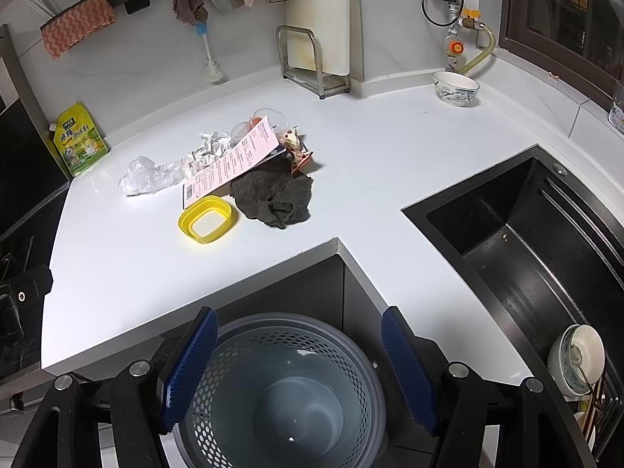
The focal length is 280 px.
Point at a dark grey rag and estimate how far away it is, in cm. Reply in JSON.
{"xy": [268, 195], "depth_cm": 39.9}
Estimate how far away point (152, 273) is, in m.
0.346
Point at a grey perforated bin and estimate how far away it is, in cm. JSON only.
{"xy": [283, 425], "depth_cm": 48.6}
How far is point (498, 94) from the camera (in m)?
0.514
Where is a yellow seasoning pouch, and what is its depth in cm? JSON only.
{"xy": [79, 143], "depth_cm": 54.7}
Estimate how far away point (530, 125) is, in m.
0.465
